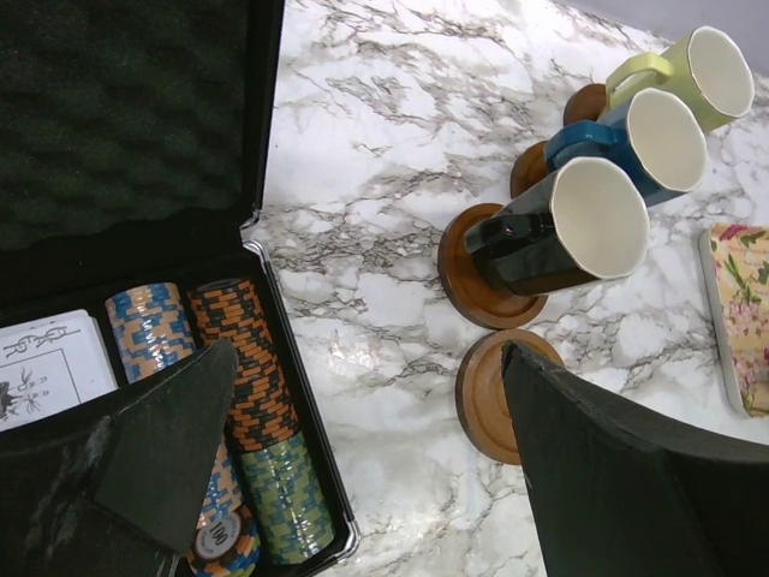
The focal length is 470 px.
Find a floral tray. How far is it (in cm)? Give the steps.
Pixel: (733, 249)
Edges: (734, 225), (734, 405)
Apparent span = 405 − 225 = 180 px
True span ≈ 20.6 cm
Distance from the camera = focal length × true span ÷ apparent span = 470 × 20.6 ÷ 180 = 53.8 cm
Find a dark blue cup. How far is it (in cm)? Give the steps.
Pixel: (653, 137)
Edges: (607, 113), (651, 204)
Apparent span = √((651 − 607)² + (204 − 113)²) = 101 px
True span ≈ 7.6 cm
Distance from the camera = focal length × true span ÷ apparent span = 470 × 7.6 ÷ 101 = 35.4 cm
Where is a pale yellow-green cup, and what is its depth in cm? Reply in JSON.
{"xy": [703, 69], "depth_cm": 39.0}
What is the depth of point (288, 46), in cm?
37.6
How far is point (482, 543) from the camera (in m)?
0.358
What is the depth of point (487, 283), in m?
0.391
